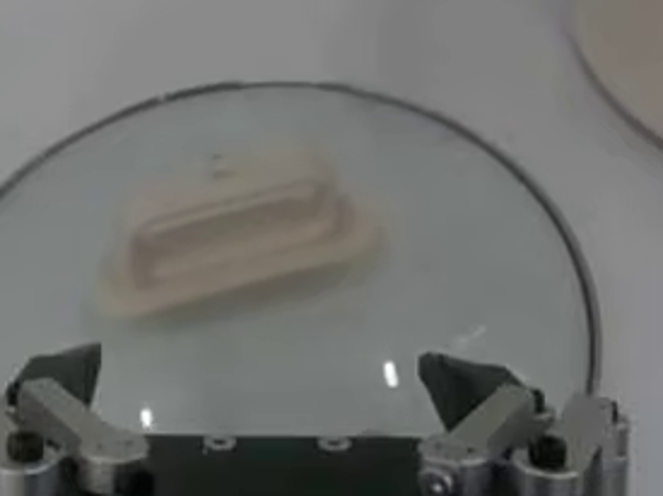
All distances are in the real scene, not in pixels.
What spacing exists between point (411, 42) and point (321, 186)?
18.4 centimetres

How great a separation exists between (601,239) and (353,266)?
108 mm

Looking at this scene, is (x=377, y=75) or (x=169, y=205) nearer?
(x=169, y=205)

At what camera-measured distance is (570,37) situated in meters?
0.455

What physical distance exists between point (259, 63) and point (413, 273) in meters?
0.176

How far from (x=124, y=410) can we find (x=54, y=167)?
150mm

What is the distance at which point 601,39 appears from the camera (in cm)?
40.8

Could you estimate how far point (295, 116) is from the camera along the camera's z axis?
411 mm

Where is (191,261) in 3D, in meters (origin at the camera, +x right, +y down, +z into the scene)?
(-0.056, 0.005, 0.311)

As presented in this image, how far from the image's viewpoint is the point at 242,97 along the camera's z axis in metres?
0.421

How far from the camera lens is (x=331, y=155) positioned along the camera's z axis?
15.40 inches

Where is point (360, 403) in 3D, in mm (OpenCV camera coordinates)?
(9, 57, 307)

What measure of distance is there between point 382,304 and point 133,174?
142mm

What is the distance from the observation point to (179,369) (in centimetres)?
31.6

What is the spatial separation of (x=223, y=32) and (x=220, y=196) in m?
0.205

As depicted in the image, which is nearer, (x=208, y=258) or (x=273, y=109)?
(x=208, y=258)

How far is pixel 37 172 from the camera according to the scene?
1.286 feet

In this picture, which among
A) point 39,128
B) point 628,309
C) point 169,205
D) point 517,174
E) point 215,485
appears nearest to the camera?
point 215,485

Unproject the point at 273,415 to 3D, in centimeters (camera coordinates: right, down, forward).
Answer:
(-2.3, 6.2, 30.5)

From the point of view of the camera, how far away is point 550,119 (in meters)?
0.412

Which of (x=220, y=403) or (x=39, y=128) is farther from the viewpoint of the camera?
(x=39, y=128)

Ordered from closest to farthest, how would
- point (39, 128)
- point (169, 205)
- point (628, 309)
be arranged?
point (169, 205)
point (628, 309)
point (39, 128)

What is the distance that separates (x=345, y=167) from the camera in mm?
386
